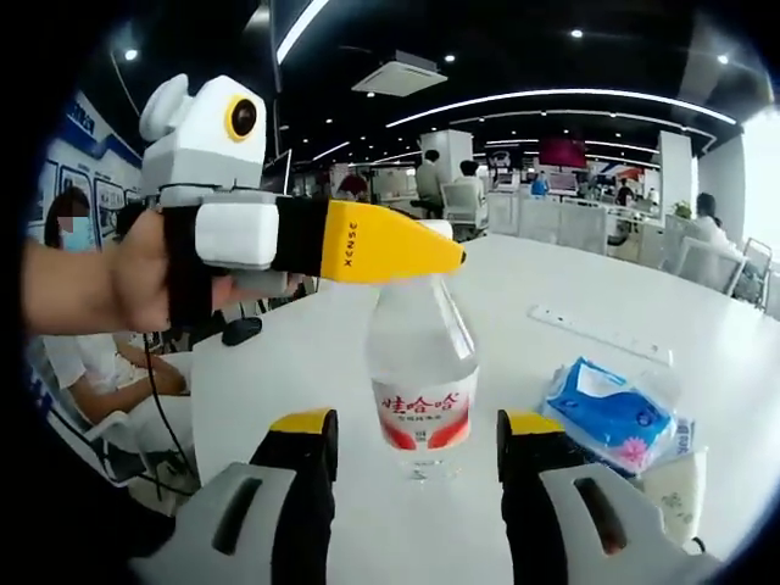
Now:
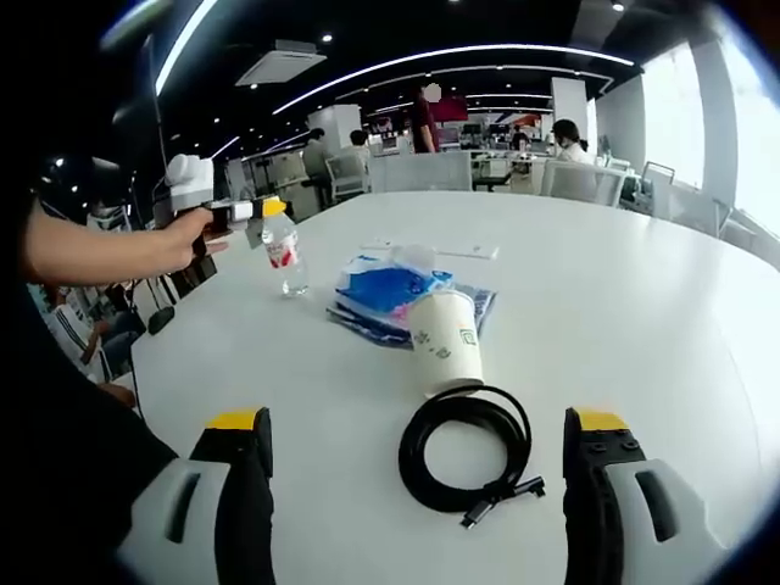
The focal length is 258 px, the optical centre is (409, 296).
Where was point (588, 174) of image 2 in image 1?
[716, 258]
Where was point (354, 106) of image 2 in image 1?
[467, 134]
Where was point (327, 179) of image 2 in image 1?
[438, 204]
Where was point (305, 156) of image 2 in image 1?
[418, 176]
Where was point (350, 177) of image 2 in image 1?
[463, 207]
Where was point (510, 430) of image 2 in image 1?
out of view
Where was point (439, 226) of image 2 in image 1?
[604, 303]
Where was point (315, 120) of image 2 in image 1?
[427, 141]
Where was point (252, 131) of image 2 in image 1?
[364, 139]
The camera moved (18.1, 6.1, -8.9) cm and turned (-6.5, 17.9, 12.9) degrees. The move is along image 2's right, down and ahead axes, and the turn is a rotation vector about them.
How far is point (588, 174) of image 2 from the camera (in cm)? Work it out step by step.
Same point in image 1: (716, 258)
Lens distortion: too large to triangulate
Depth by eye ≈ 86.4 cm
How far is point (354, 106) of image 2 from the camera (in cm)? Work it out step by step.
Same point in image 1: (467, 134)
Lens distortion: too large to triangulate
Depth by eye ≈ 437.4 cm
